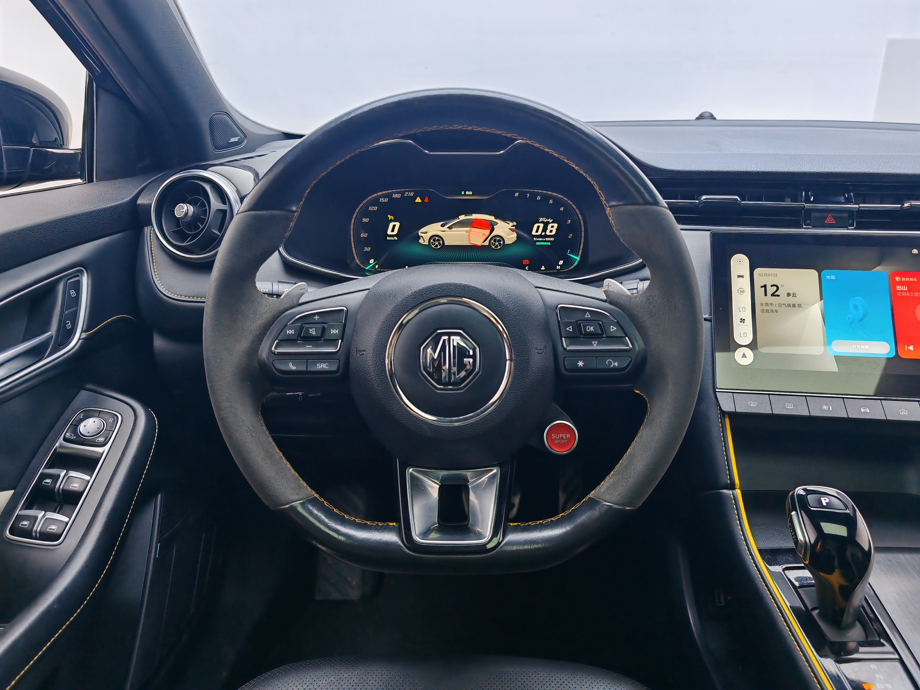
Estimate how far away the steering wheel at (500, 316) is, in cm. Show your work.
Edges: (203, 331), (702, 331)
Physical size ~ 38.1 cm
Size in the image = 702 - 203 = 499 px
Focal length ~ 720 px
Distance from the camera = focal length * physical size / size in the image = 720 * 38.1 / 499 = 55.0 cm
